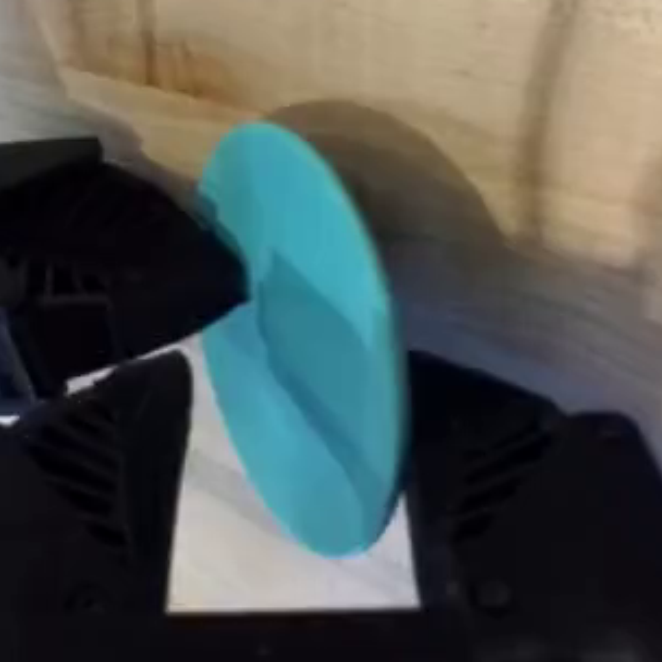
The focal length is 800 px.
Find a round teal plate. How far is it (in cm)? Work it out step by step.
Pixel: (303, 349)
Edges: (253, 125), (348, 552)
Size in the image = √((348 - 253)² + (552 - 125)²) = 437 px
Real size ≈ 11.0 cm
Depth = focal length × real size / size in the image = 800 × 11.0 / 437 = 20.1 cm
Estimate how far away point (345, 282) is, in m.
0.176
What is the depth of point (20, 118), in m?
0.291
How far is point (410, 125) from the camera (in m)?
0.190
